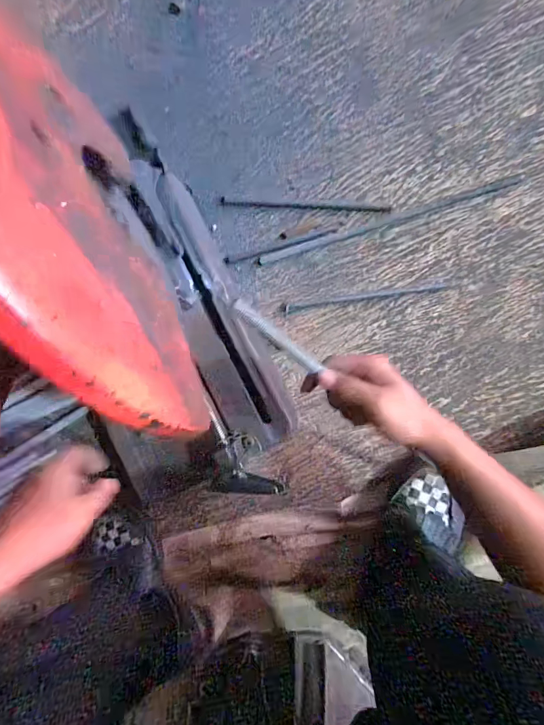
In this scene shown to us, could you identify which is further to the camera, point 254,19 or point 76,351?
point 254,19

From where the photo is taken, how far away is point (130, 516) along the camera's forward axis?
57.9 cm

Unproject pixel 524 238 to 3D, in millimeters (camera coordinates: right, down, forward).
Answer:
(370, -182, 546)

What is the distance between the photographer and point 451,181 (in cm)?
55.7

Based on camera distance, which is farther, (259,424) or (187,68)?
(187,68)

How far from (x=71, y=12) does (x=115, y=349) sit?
738mm

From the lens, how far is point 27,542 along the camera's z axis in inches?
12.75

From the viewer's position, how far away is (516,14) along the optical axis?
539 mm

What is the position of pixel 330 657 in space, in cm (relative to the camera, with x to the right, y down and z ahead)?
(8.2, 41.6, 52.7)

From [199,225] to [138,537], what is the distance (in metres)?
0.496

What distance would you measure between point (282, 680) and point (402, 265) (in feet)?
2.043

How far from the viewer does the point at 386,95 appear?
563 mm

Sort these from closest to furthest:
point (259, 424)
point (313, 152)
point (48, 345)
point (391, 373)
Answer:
1. point (48, 345)
2. point (391, 373)
3. point (259, 424)
4. point (313, 152)

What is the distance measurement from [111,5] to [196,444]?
0.729m

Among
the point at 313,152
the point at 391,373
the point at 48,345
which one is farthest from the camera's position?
the point at 313,152

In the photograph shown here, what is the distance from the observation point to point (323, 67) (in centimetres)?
57.3

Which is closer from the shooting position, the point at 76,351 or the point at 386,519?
the point at 76,351

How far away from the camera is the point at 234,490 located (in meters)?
0.601

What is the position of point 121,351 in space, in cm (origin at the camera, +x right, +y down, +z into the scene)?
(-7.8, -0.6, 19.4)

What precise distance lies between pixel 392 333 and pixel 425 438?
28.6 cm

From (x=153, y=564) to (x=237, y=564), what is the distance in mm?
129

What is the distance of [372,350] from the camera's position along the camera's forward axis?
57.6 centimetres

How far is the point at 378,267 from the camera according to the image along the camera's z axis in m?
0.572
